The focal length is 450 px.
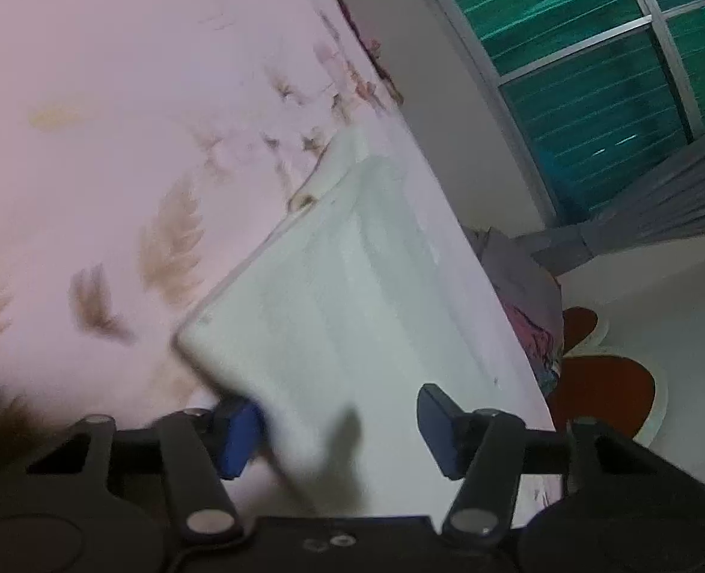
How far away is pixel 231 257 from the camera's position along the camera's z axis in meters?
0.14

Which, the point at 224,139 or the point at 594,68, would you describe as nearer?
the point at 224,139

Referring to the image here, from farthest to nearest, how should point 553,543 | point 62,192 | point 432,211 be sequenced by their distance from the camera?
point 432,211
point 62,192
point 553,543

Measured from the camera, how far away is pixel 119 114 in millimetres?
105

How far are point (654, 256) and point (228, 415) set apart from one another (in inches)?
86.26

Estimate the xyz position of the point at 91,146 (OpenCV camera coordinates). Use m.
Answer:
(-0.066, -0.035, 0.094)

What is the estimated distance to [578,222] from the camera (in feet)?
6.05

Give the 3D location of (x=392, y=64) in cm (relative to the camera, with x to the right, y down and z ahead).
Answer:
(16.4, -89.6, 162.5)

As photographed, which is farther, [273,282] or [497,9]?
[497,9]

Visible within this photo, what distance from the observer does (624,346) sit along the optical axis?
1584 millimetres

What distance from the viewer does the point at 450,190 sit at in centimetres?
184.2

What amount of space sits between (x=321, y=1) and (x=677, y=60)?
1917 millimetres

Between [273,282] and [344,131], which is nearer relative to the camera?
[273,282]

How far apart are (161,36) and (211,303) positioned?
0.10 m

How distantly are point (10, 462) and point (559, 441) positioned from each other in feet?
0.39

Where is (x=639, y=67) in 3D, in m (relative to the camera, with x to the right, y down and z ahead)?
(1.245, -0.944, 1.449)

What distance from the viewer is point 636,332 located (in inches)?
63.22

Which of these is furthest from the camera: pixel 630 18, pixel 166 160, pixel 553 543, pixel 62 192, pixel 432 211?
pixel 630 18

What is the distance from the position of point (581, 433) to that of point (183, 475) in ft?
0.27

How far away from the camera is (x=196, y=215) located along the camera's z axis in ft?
0.41

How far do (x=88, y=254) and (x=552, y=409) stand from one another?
5.432 ft

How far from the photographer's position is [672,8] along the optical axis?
1.26m

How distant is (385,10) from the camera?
4.988 feet
